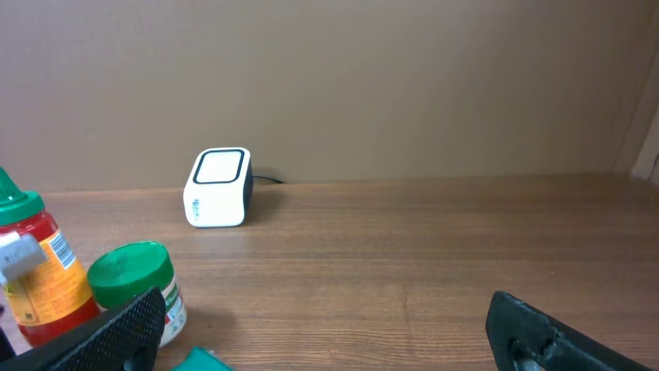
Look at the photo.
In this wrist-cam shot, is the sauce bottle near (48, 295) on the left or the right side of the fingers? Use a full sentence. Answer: Relative to the gripper, the sauce bottle near (48, 295) is on the left.
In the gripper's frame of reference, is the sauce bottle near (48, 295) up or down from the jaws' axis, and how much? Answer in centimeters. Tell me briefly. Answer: Move the gripper 12.7 centimeters down.
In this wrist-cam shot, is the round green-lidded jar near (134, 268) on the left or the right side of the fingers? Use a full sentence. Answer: Relative to the gripper, the round green-lidded jar near (134, 268) is on the left.
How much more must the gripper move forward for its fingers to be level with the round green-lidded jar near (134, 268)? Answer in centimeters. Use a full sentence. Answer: To be level with the round green-lidded jar near (134, 268), the gripper must still advance 15.9 centimeters.
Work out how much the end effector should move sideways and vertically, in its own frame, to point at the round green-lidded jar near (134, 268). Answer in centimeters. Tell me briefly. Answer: Move the gripper 16.8 centimeters left and 11.5 centimeters down.
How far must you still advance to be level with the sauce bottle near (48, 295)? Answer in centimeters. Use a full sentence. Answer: To be level with the sauce bottle near (48, 295), the gripper must still advance 13.8 centimeters.
